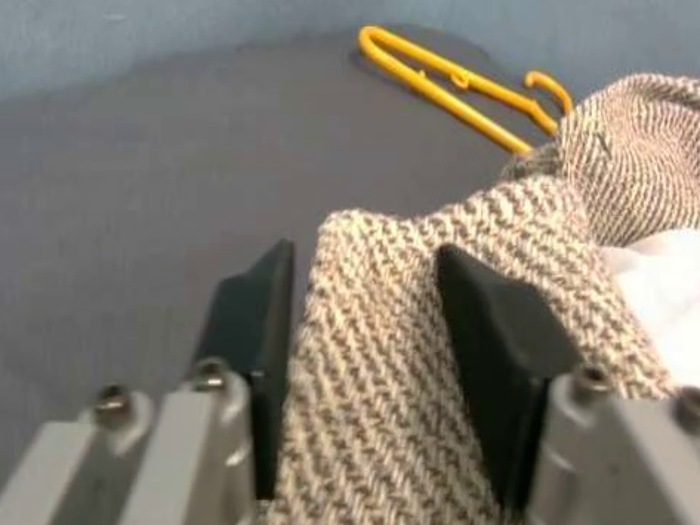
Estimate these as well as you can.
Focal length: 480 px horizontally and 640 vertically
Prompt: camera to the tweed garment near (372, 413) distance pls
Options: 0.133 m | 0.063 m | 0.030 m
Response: 0.133 m

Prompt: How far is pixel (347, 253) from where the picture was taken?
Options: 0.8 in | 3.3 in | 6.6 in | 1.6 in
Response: 6.6 in

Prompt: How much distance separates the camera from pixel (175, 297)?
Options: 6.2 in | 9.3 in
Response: 9.3 in

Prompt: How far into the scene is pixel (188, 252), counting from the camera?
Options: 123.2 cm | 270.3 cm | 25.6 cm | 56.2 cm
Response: 25.6 cm

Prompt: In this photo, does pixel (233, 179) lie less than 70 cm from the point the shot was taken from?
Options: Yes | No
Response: Yes

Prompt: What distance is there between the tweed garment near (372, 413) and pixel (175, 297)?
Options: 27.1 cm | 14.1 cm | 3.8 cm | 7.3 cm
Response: 14.1 cm

